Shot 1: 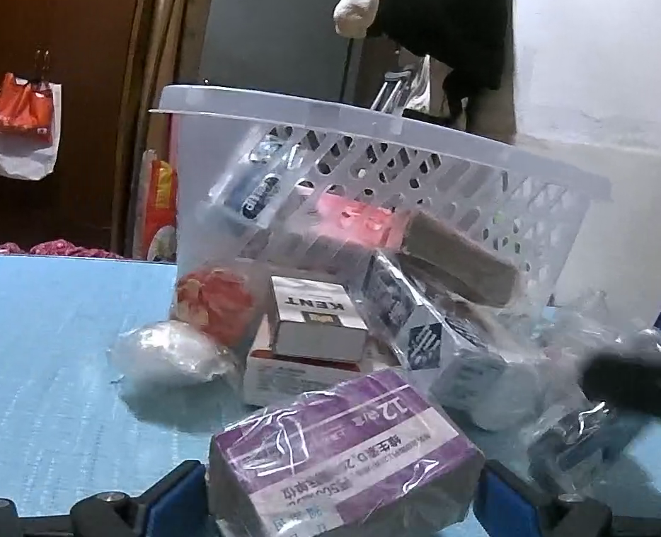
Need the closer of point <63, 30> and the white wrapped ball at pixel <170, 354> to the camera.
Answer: white wrapped ball at pixel <170, 354>
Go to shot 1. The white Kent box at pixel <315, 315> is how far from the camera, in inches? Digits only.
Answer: 8.3
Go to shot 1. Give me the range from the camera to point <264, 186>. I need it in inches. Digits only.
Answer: 10.0
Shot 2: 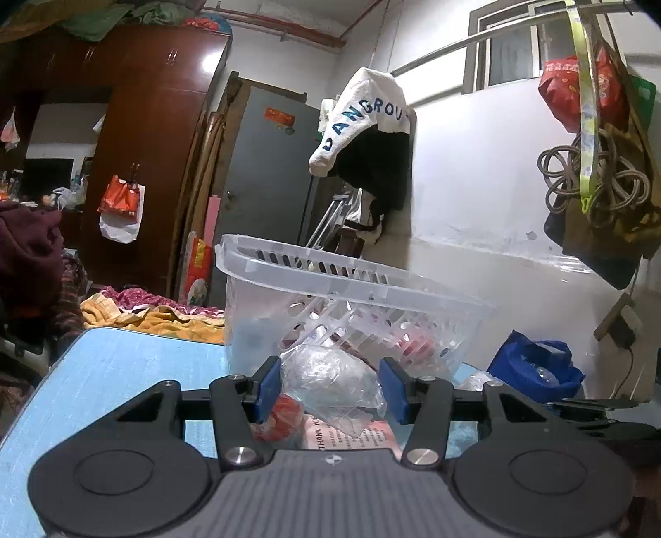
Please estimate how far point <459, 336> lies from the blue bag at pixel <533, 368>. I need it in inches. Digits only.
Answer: 20.7
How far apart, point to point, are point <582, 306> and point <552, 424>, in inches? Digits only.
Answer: 31.5
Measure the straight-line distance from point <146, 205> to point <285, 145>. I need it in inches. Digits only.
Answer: 50.8
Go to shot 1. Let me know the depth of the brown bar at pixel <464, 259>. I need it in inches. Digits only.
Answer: 9.1
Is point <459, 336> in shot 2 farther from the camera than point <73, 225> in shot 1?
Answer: nope
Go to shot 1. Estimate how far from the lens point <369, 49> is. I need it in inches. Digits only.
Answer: 105.5
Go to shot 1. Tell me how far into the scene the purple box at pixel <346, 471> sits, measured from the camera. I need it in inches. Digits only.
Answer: 4.8
